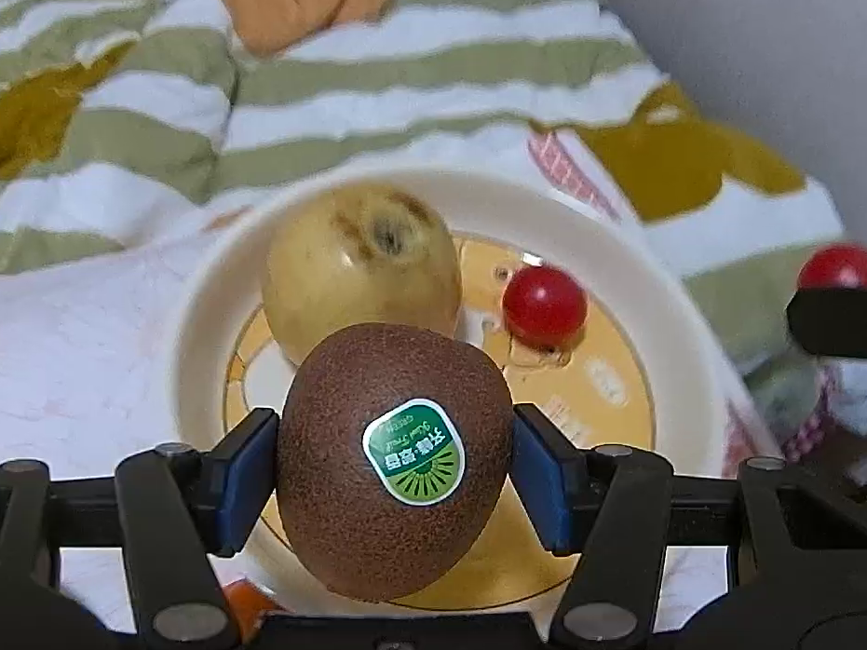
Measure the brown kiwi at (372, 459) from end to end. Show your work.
Actual size ≈ 4.7 cm
Edges: (279, 437), (500, 490)
Apparent size = √((500 − 279)² + (490 − 437)²) = 227 px
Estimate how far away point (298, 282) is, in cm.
22.4
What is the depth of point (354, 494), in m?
0.13
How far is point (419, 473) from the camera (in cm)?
12.9
